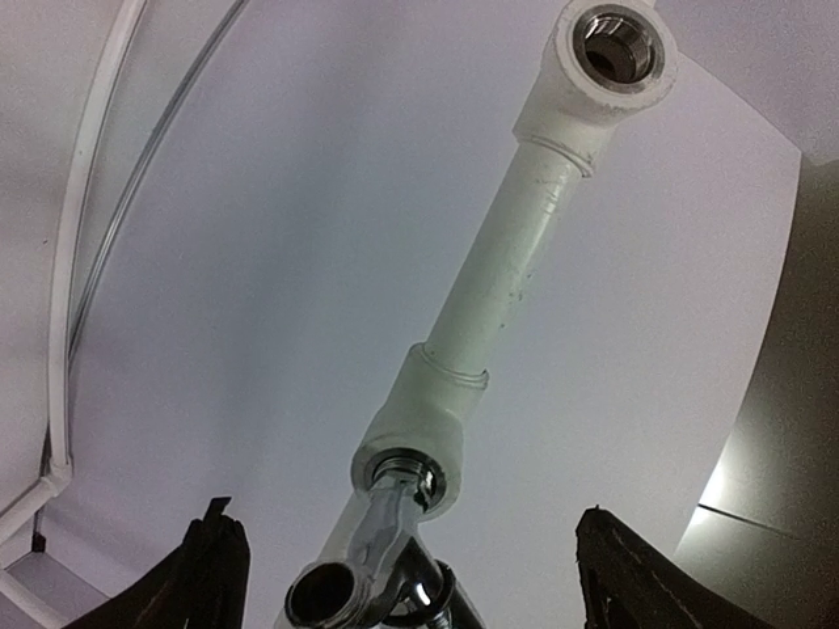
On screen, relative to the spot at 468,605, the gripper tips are higher.
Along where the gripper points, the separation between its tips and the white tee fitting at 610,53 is 7.3 centimetres.
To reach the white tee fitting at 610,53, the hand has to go right.
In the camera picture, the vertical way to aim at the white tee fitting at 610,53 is up.
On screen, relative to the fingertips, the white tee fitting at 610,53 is higher.
